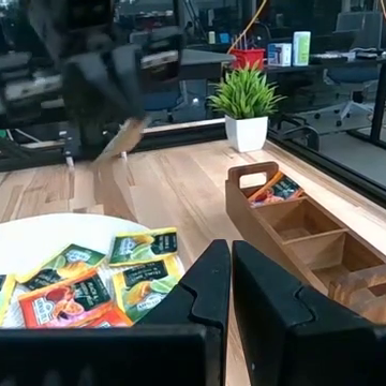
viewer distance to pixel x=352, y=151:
3.11 meters.
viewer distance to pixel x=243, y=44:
2.66 meters.
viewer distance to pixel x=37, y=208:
0.52 meters.
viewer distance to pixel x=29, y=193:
0.58 meters.
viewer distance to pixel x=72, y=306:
0.32 meters.
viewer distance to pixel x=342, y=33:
2.82 meters.
